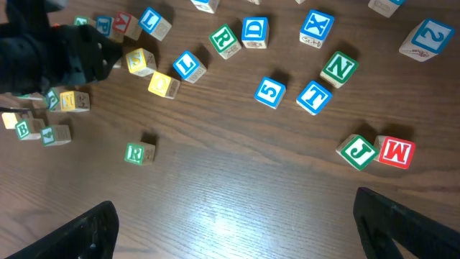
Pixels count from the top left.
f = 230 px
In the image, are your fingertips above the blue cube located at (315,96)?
no
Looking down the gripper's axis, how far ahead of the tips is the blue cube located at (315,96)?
19.6 centimeters
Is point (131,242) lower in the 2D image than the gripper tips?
yes
